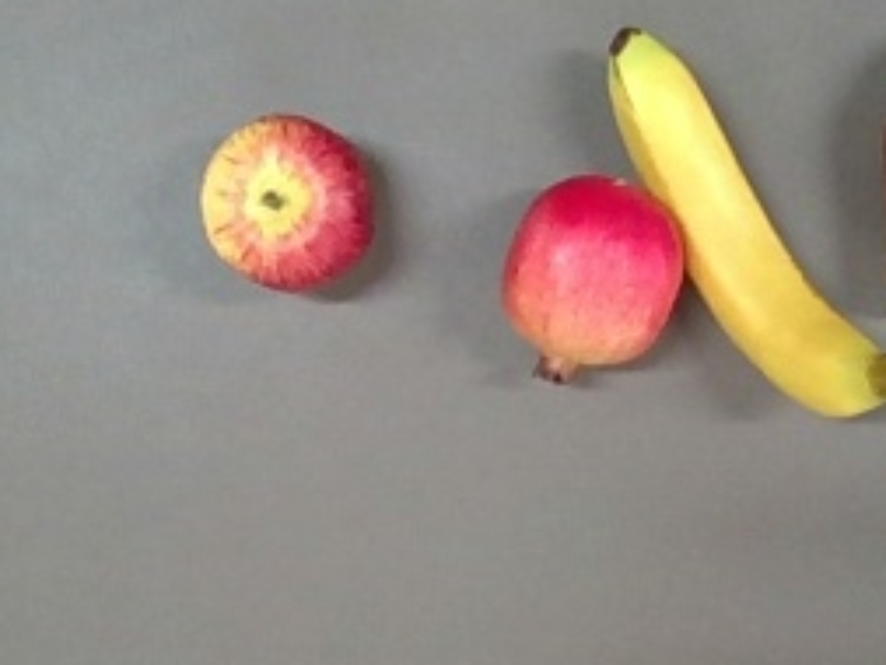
If I tell a helper to swap the round red fruit near (x=593, y=274) with the yellow banana, in which direction would they carry the round red fruit near (x=593, y=274) across the image, right or left?
Answer: Right
Suppose someone pokes the yellow banana so it slides left in the picture; does it go toward the centre or away from the centre of the frame?
Answer: Toward the centre
Turning the image 90 degrees clockwise, in which half would the round red fruit near (x=593, y=274) land, bottom or top?
Answer: Bottom
